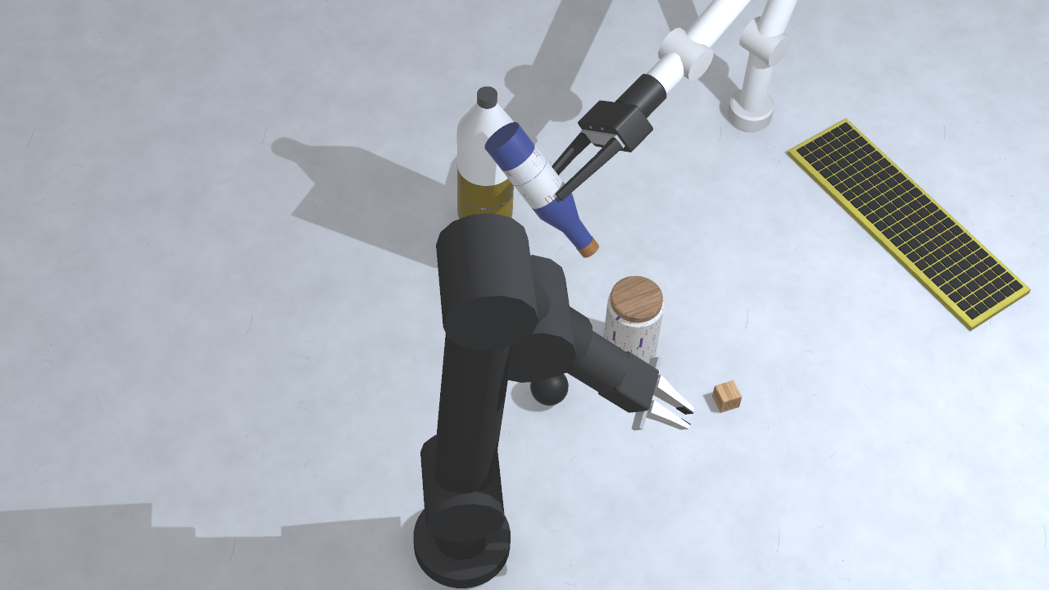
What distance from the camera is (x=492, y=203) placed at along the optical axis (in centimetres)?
250.0

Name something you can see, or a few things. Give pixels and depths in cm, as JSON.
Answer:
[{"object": "ball", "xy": [550, 390], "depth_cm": 237.8}, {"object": "keyboard", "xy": [909, 224], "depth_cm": 262.3}]

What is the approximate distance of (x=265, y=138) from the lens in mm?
2708

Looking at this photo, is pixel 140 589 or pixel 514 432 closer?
pixel 140 589

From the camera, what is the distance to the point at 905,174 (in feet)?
8.822

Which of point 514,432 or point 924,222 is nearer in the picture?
point 514,432

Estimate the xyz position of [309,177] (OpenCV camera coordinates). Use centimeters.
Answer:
(-35.2, -19.2, 266.3)

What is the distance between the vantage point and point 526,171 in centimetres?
232.4

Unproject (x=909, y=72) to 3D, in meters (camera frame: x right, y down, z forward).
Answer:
(0.672, -0.389, 2.845)

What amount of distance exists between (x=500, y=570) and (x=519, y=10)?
1.102 meters

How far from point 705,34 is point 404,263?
0.587m

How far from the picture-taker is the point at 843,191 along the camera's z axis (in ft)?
8.727

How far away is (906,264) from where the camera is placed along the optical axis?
258.1cm

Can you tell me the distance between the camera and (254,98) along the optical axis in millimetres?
2760

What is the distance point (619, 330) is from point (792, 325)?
1.023 feet

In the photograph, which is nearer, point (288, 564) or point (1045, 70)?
point (288, 564)

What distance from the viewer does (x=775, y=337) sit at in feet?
8.220

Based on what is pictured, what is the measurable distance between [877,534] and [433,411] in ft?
2.177
